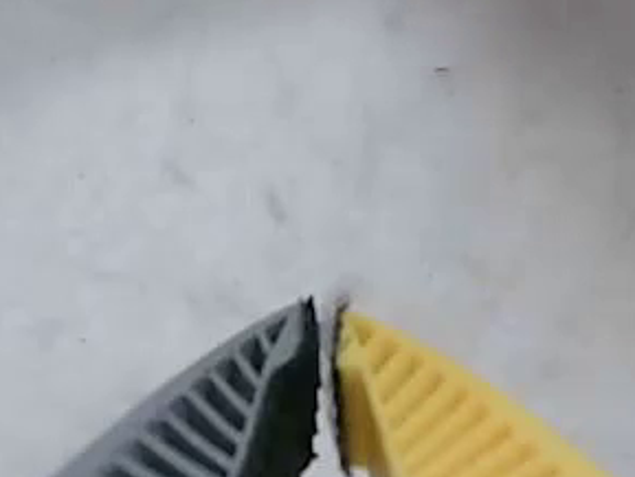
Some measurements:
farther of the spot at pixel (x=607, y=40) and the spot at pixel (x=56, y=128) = The spot at pixel (x=56, y=128).
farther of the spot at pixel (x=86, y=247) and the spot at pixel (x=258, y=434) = The spot at pixel (x=86, y=247).
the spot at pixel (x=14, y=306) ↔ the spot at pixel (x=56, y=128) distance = 4.7cm.
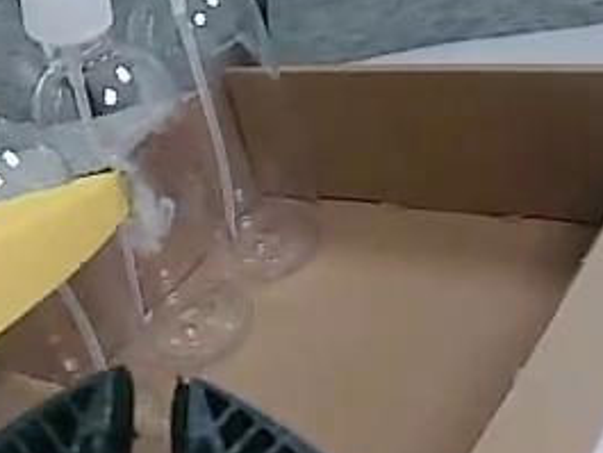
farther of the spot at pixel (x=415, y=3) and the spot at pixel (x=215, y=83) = The spot at pixel (x=415, y=3).
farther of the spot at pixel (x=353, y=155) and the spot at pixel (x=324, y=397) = The spot at pixel (x=353, y=155).
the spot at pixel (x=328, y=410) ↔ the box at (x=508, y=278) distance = 7.2cm.
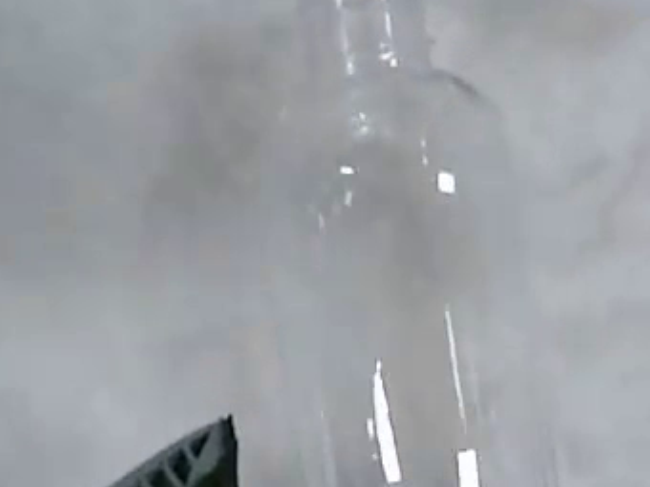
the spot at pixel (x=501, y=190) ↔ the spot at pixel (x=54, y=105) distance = 8.2cm.
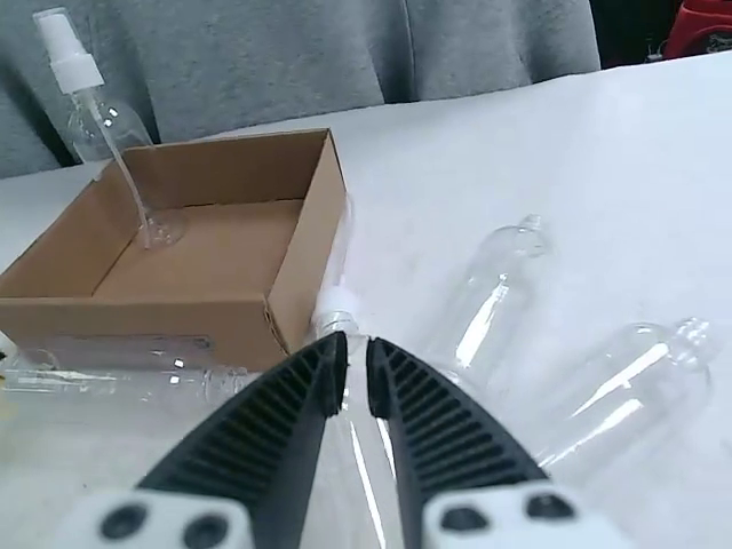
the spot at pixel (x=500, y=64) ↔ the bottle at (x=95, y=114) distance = 36.2cm.
